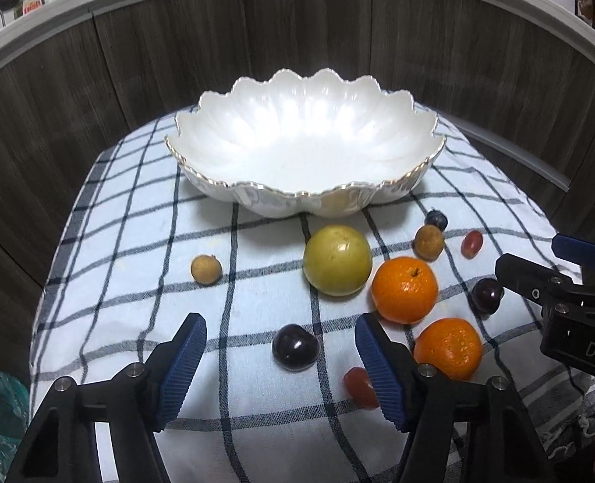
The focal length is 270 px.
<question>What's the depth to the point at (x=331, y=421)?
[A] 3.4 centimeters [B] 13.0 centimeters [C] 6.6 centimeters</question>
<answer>B</answer>
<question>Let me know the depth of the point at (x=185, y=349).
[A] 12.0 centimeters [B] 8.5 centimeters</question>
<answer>B</answer>
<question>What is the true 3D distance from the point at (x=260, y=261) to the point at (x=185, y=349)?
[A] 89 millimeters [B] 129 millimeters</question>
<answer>B</answer>
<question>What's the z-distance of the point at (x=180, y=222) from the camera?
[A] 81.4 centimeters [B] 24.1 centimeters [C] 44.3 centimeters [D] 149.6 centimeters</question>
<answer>B</answer>
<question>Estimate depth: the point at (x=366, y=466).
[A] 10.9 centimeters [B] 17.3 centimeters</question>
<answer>A</answer>
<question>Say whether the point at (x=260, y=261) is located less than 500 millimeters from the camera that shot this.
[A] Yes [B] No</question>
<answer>A</answer>
